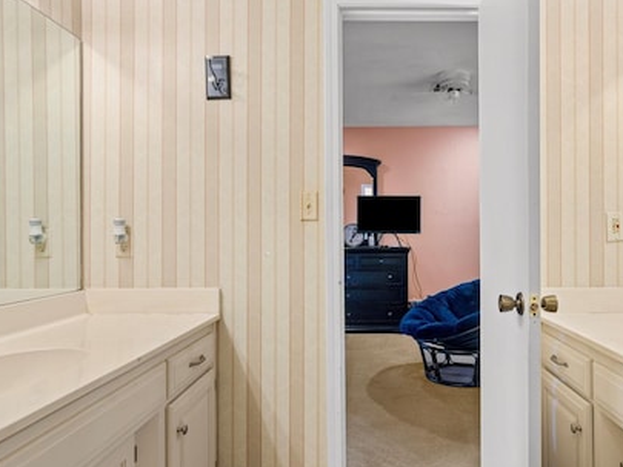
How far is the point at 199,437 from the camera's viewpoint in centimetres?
171

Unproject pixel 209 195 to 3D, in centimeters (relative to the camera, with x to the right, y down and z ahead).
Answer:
(-41, -16, 188)

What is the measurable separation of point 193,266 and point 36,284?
0.53 meters

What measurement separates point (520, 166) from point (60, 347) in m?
1.46

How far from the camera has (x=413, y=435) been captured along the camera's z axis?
2.34m

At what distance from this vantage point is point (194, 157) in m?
1.88

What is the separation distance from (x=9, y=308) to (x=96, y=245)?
0.42 m

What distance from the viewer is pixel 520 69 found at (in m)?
1.10

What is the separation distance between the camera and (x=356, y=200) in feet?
17.9

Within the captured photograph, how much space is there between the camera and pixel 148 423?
146cm

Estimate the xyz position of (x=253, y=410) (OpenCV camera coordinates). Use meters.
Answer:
(-0.23, 0.74, 1.86)

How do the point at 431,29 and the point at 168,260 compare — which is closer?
the point at 168,260

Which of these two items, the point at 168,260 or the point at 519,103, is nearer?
the point at 519,103

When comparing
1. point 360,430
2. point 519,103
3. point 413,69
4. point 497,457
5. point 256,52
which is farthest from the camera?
point 413,69

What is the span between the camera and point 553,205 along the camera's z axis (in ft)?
5.47

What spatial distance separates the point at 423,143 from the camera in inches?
217

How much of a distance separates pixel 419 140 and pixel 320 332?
4.29 m

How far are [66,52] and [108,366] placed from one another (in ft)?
4.34

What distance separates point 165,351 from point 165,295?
47 centimetres

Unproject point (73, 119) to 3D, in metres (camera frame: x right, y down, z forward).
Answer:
(-0.94, -0.47, 1.89)

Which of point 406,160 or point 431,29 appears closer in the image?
point 431,29

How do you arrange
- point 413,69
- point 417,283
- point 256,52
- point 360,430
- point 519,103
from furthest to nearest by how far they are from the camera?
1. point 417,283
2. point 413,69
3. point 360,430
4. point 256,52
5. point 519,103

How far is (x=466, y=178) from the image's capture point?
543 centimetres
